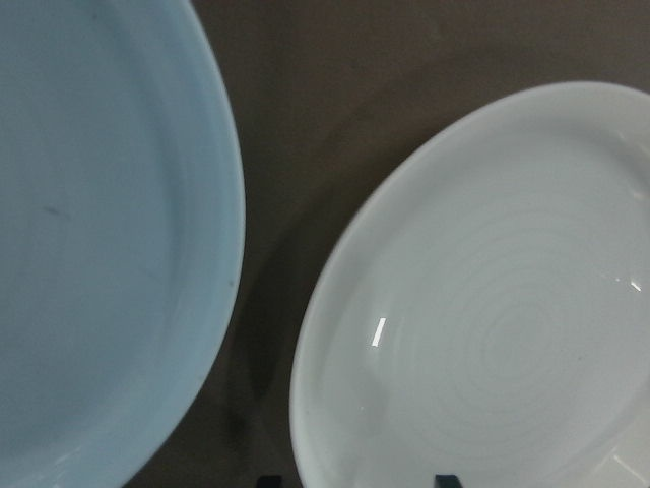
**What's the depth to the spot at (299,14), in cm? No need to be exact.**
~13 cm

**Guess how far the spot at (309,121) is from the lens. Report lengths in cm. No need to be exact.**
~14 cm

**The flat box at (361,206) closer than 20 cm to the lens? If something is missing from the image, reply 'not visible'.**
not visible

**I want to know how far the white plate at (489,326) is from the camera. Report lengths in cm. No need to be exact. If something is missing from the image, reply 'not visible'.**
~18 cm

